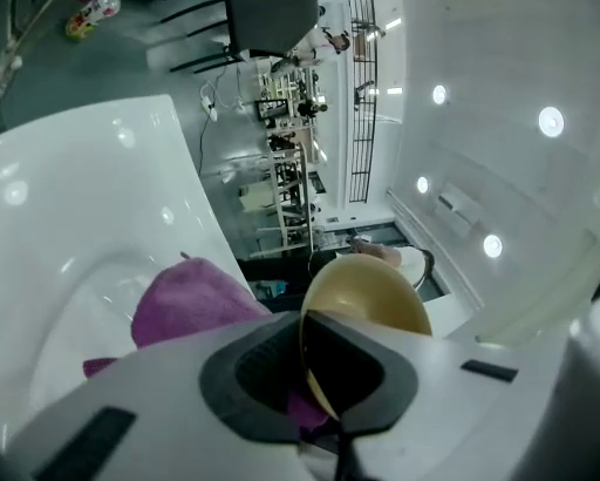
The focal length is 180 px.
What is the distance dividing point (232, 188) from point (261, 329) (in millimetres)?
1774

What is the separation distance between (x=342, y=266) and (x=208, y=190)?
1279 mm

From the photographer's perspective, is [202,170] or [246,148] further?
[246,148]

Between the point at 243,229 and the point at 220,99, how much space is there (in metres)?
1.36

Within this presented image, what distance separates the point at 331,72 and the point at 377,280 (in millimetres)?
5282

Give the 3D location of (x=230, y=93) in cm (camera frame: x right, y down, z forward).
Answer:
(-73.1, -151.0, 140.6)

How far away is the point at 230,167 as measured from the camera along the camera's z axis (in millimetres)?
1558

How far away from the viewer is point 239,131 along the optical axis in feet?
5.95

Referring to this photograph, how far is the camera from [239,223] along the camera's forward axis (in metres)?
1.87

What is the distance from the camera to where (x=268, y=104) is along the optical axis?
3014 mm

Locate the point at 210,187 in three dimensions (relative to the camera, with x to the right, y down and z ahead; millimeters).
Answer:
(-662, -385, 1182)

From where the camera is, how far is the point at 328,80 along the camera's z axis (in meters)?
3.43

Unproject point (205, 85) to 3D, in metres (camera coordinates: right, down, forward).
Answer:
(-0.694, -1.114, 0.915)

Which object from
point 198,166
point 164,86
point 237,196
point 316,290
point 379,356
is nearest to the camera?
point 379,356

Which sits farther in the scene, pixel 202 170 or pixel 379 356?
pixel 202 170

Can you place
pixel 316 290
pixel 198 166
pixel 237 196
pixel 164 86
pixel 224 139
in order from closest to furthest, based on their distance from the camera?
pixel 316 290, pixel 164 86, pixel 198 166, pixel 224 139, pixel 237 196

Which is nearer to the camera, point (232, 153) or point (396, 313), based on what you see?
point (396, 313)

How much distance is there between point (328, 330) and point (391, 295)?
0.08 meters

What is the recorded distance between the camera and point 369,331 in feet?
0.25

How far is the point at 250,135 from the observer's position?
7.434 feet

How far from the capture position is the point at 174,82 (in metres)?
0.60

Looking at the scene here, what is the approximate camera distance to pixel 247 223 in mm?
2150

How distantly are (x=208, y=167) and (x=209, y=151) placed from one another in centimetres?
12.0
